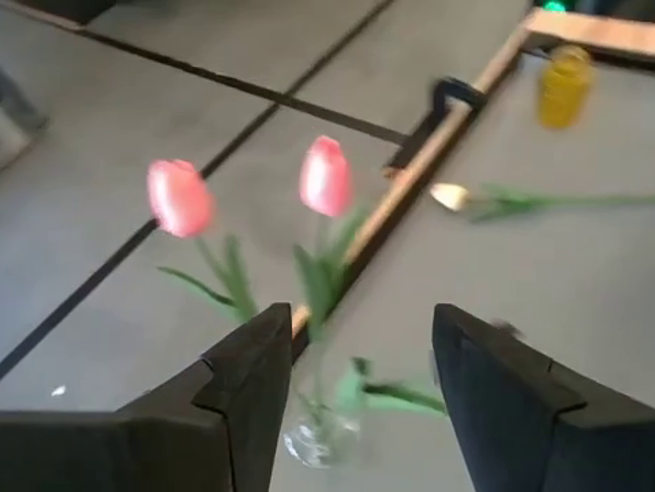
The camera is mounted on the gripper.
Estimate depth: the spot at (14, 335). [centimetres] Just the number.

180.4

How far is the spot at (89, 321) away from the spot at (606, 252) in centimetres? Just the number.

181.4

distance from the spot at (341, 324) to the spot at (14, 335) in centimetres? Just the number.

183.2

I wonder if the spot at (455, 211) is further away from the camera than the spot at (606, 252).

Yes

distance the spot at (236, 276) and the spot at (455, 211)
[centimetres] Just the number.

38.8

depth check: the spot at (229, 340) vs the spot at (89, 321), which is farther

spot at (89, 321)

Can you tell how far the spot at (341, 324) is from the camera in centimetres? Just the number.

55.2

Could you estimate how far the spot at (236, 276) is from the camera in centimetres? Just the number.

31.9

